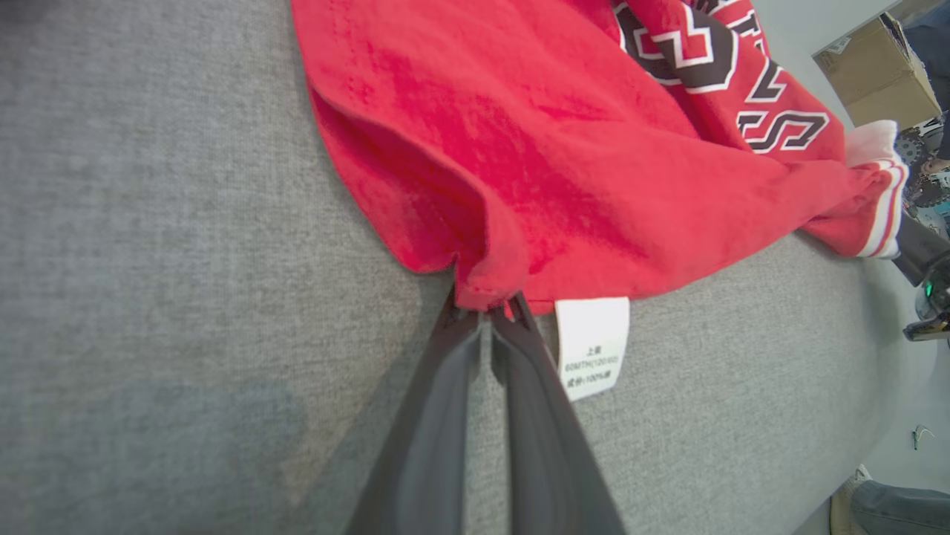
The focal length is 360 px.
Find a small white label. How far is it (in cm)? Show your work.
Location: (591, 318)
Opposite edges: (592, 299), (596, 393)
Apparent size = sqrt((596 - 592)^2 + (393 - 299)^2) = 94 px
True size: about 2.9 cm
Distance from the camera = focal length * true size / apparent size = 360 * 2.9 / 94 = 11.1 cm
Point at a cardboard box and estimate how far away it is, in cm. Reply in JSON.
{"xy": [862, 65], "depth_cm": 81.0}
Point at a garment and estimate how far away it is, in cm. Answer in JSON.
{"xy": [582, 147], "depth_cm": 11.7}
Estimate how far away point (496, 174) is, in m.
0.110
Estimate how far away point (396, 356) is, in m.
0.088
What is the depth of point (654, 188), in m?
0.132
